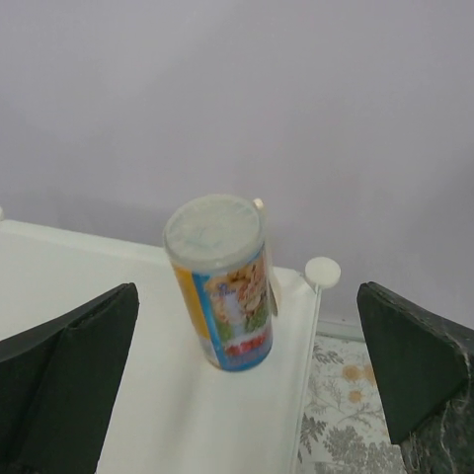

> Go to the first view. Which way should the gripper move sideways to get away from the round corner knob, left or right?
Left
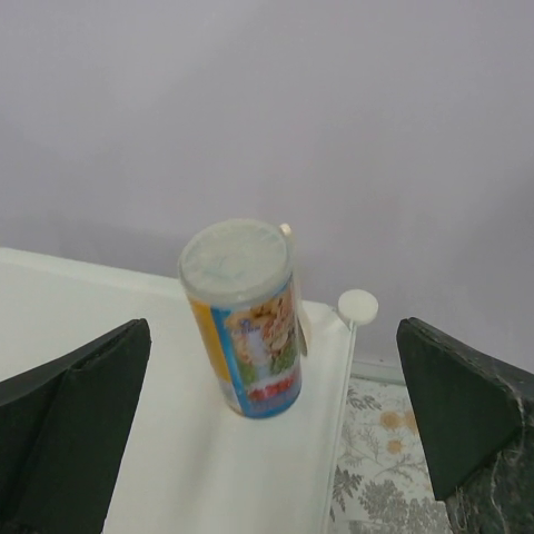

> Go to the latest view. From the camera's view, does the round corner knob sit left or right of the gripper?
Right
